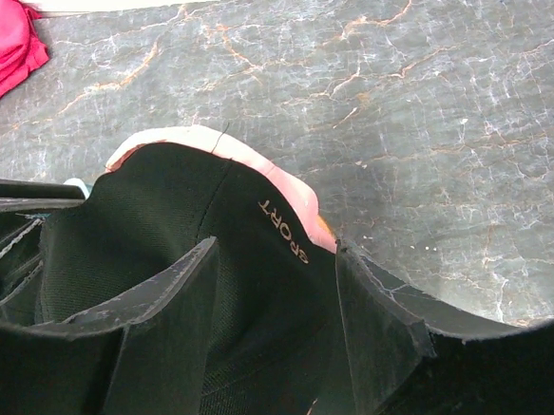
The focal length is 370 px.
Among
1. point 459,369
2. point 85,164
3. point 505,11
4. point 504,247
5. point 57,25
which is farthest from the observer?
point 57,25

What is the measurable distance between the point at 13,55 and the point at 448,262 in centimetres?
64.3

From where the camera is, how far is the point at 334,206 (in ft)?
1.30

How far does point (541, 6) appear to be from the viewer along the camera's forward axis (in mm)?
358

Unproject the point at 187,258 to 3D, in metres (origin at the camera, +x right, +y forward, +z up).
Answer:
(-0.029, 0.119, -0.016)

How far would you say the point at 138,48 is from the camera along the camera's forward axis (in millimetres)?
513

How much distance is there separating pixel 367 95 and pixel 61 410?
403 mm

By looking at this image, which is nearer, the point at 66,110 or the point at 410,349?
the point at 410,349

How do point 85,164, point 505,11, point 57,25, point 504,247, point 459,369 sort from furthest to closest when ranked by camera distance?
point 57,25 → point 85,164 → point 505,11 → point 504,247 → point 459,369

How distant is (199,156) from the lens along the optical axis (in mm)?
210

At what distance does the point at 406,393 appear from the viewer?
0.07 meters

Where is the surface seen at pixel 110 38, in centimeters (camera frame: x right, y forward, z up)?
(-23.9, 53.2, 24.3)

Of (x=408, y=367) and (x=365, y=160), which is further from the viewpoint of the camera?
(x=365, y=160)

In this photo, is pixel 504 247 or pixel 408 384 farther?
pixel 504 247

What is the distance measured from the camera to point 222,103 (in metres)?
0.46

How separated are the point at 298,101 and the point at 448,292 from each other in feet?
0.84

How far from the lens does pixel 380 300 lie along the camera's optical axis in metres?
0.09

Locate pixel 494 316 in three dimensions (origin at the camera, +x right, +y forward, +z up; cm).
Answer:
(19.9, 33.4, -10.0)

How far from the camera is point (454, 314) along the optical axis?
0.08 m

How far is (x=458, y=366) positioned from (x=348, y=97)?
1.276ft

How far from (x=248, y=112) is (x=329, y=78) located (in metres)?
0.10

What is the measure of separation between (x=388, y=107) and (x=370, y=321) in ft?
1.12

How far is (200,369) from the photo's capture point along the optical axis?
0.11m
